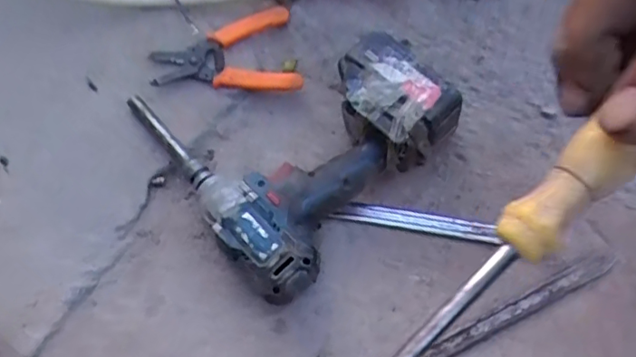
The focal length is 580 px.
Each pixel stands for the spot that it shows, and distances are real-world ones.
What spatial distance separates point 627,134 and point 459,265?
38.2cm

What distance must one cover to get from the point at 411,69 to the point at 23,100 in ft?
1.29

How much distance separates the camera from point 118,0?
2.091 feet

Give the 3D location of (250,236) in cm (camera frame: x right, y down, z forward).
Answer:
(-5.6, 4.8, 48.2)

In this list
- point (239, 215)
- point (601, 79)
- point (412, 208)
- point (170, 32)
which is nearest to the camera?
point (601, 79)

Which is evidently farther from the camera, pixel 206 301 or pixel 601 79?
pixel 206 301

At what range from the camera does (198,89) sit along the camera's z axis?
23.33 inches

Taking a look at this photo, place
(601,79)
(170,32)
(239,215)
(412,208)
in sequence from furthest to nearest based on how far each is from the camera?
(170,32) > (412,208) > (239,215) > (601,79)

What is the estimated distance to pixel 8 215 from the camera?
557mm

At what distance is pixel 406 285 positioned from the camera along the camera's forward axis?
1.703 ft

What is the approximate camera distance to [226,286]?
525 millimetres

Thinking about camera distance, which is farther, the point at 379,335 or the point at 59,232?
the point at 59,232

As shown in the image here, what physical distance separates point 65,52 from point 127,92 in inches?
3.53

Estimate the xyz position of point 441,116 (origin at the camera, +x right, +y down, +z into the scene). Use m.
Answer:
(0.106, -0.053, 0.496)

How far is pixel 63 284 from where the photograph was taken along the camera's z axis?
53.0 centimetres

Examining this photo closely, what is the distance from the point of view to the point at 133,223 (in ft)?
1.80

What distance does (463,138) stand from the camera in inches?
22.52

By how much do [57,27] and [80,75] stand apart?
2.63 inches

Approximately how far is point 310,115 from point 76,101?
0.785ft

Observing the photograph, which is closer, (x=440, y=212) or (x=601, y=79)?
(x=601, y=79)

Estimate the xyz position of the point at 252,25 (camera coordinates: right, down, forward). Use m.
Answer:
(-0.073, -0.170, 0.643)

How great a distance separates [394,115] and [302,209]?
113mm

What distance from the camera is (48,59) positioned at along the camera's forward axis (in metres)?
0.61
